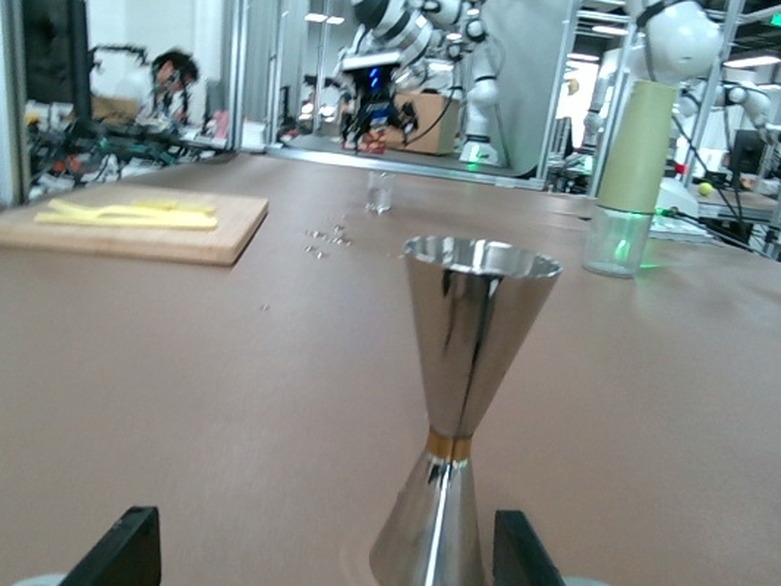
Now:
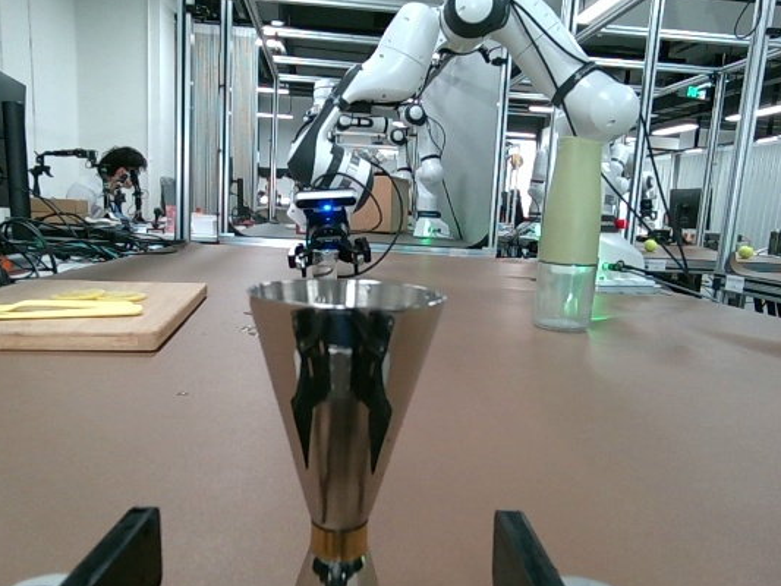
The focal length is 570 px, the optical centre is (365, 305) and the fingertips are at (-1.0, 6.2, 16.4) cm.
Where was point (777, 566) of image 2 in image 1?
out of view
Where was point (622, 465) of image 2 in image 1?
[660, 407]
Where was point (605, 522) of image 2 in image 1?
[642, 454]
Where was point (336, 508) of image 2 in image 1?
[450, 421]
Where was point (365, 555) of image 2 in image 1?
[467, 460]
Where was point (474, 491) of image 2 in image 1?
[529, 417]
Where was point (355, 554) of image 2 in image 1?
[460, 458]
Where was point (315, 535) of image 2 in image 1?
[431, 438]
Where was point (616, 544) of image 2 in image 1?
[650, 472]
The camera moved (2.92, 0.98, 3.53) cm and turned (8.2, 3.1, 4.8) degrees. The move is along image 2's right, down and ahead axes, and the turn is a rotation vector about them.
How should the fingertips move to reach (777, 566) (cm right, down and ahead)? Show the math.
In image 1: out of view, so can't triangulate
Estimated depth ≈ 23.0 cm
Right of the camera ≈ 16.8 cm
Down from the camera ≈ 10.7 cm
Offset = (right, down, depth) − fingertips = (16.8, 10.7, 23.0) − (-1.0, 6.2, 16.4) = (17.8, 4.5, 6.6) cm
Between the fingers? no
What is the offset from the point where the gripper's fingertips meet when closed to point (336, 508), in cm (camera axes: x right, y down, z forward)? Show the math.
In image 1: (450, 421)
Lens distortion: small
Corrected for the turn = (450, 421) rotated by (-8.2, -3.1, -4.8) degrees = (435, 501)
Disparity in x = 435 − 336 = 99 px
Pixels from centre = 435 − 365 = 70 px
Depth = (focal length × move right − pixels from centre × move ahead) / disparity = (570 × 2.92 − 70 × 3.53) / 99 = (1664.4 − 247.1) / 99 = 1417.3 / 99 = 14.3 cm
Right of the camera = (x − centre x) × depth / focal length = (336 − 365) × 14.3 / 570 = -0.7 cm
Down from the camera = (y − centre y) × depth / focal length = (508 − 305) × 14.3 / 570 = 5.1 cm
Offset = (right, down, depth) − fingertips = (-0.7, 5.1, 14.3) − (-1.0, 6.2, 16.4) = (0.3, -1.1, -2.1) cm
Between the fingers? maybe
